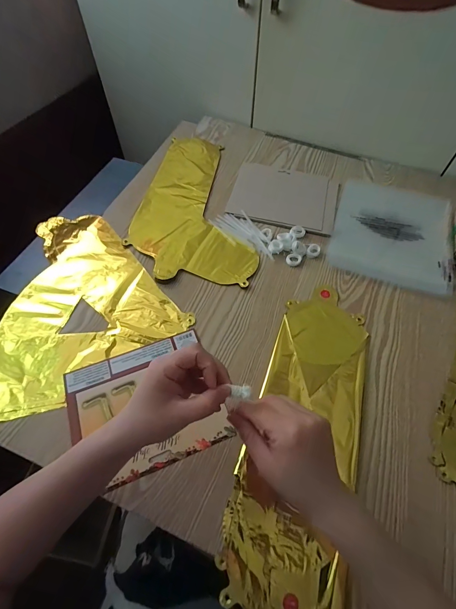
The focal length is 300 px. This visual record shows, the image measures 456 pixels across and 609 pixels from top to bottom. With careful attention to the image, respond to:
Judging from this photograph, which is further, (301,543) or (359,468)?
(359,468)

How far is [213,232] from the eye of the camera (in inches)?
22.29

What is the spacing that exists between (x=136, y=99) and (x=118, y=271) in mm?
744

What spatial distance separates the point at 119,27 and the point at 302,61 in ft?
1.834

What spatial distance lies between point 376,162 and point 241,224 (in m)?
0.387

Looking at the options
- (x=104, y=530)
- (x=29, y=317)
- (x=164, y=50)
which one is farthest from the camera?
(x=164, y=50)

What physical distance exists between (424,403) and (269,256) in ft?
1.054

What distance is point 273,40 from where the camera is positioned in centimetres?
60.6

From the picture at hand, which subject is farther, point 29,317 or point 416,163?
point 416,163

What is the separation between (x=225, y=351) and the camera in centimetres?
44.7

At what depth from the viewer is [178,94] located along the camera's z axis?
3.246ft

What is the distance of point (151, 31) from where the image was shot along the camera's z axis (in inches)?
33.85

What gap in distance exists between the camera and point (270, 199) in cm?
62.7

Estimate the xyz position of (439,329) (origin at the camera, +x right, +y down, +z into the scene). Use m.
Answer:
(0.332, 0.039, 0.470)

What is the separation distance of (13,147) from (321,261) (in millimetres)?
1007

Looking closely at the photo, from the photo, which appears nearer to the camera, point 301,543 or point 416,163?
point 301,543

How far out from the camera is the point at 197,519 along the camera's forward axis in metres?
0.336

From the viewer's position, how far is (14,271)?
53.8 cm

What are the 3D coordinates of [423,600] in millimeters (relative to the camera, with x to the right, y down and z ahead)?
(174, 263, 267)

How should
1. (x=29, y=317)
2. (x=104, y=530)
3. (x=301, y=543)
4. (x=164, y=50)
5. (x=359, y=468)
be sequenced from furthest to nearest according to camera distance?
(x=164, y=50) → (x=104, y=530) → (x=29, y=317) → (x=359, y=468) → (x=301, y=543)

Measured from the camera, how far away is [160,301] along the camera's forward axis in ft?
1.604

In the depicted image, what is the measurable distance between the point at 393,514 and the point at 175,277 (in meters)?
0.434

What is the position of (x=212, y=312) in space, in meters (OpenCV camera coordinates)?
(-0.026, 0.012, 0.482)
